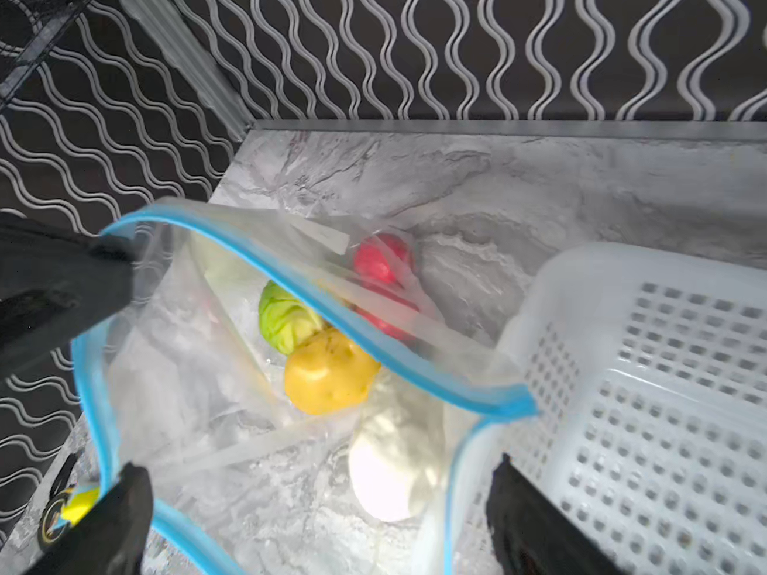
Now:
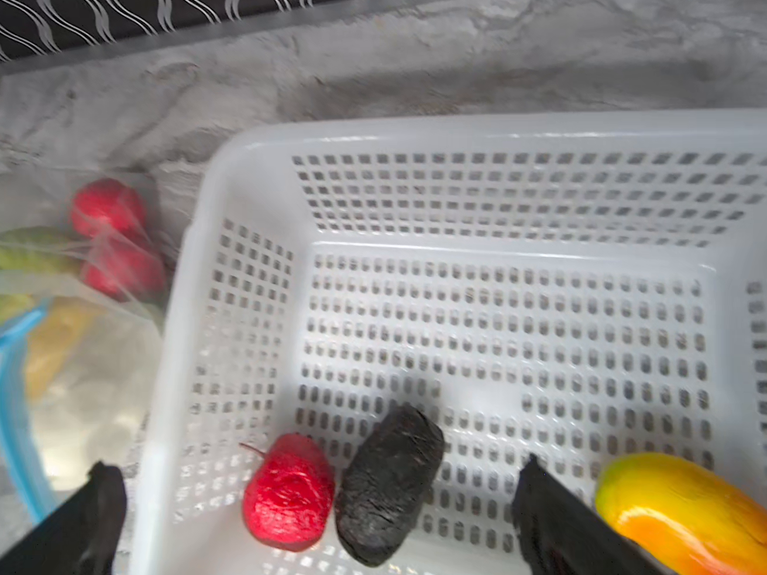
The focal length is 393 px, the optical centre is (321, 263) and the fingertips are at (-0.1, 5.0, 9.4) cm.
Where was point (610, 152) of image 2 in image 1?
out of view
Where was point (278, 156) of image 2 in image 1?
[626, 277]
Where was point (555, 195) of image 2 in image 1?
out of view
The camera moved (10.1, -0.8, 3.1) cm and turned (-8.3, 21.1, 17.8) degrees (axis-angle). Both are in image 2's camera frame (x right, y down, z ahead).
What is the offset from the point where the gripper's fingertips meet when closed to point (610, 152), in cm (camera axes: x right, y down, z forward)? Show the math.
Match in image 1: out of view, so can't triangulate
Depth by eye: about 19.0 cm
Right of the camera: about 14.1 cm
Down from the camera: about -5.0 cm
Offset = (right, down, depth) - fingertips = (14.1, -5.0, 19.0) - (-0.1, 5.0, 9.4) = (14.2, -10.0, 9.6) cm
Would the fingertips close on that exact spot? no
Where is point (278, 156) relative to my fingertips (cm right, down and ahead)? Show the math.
Match in image 1: (626, 277)
Lens distortion: small
Corrected for the turn = (626, 277) rotated by (8.3, -21.1, -17.8) degrees = (428, 163)
Shift in x = 428 - 278 = 150 px
Pixels from centre = 428 - 321 = 107 px
Depth = (focal length * move right - pixels from centre * move ahead) / shift = (393 * 10.1 - 107 * 3.1) / 150 = (3969.3 - 331.7) / 150 = 3637.6 / 150 = 24.3 cm
Right of the camera: about -2.7 cm
Down from the camera: about -6.2 cm
Offset = (right, down, depth) - fingertips = (-2.7, -6.2, 24.3) - (-0.1, 5.0, 9.4) = (-2.6, -11.2, 14.9) cm
Would the fingertips close on that exact spot? no
